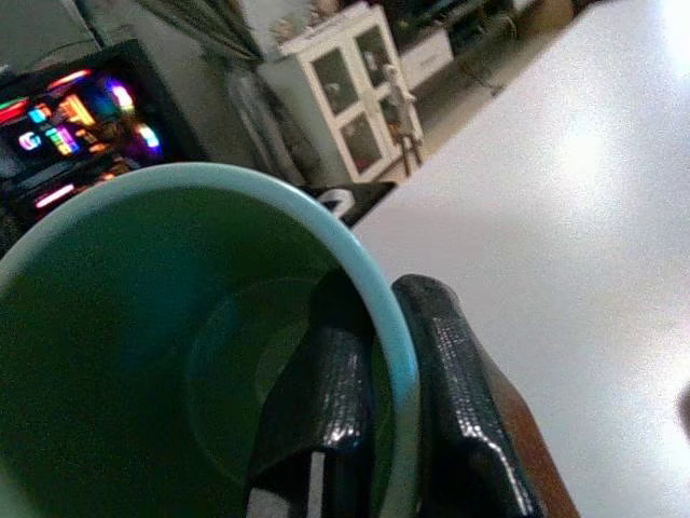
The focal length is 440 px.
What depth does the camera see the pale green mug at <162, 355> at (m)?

0.126 m.

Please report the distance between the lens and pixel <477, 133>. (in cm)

76.2 cm.

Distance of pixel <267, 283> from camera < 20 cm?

Yes.

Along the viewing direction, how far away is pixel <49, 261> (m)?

0.080 m.

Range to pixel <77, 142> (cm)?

89.7 cm.

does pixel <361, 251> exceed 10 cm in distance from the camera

No.

